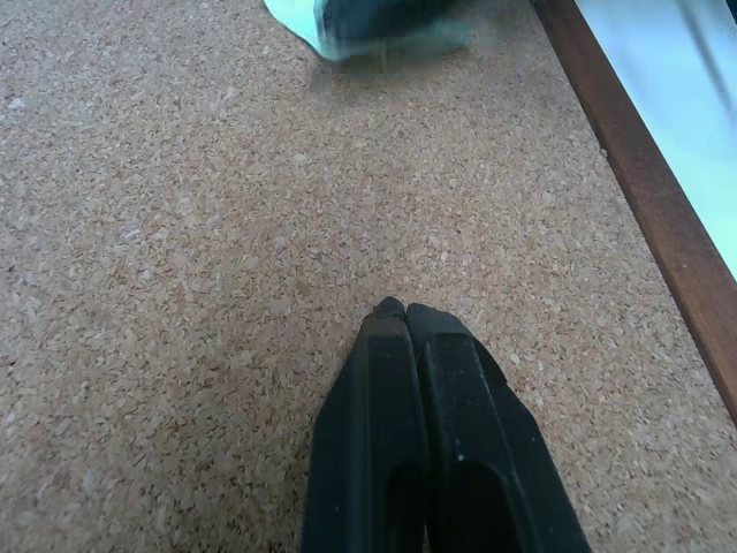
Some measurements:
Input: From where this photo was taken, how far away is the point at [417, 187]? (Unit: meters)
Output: ~0.127 meters
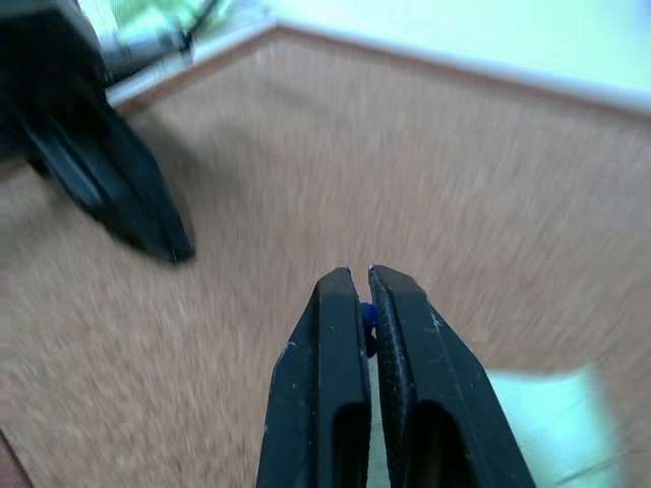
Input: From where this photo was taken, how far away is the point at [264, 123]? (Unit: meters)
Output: ~0.217 meters
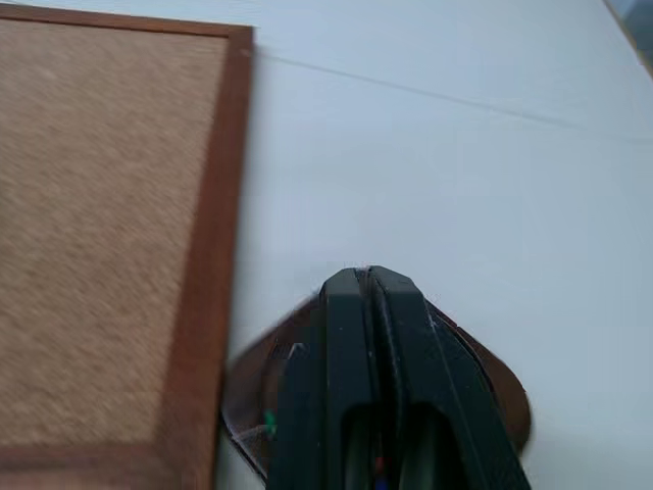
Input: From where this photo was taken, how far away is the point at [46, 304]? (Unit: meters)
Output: ~0.144 meters
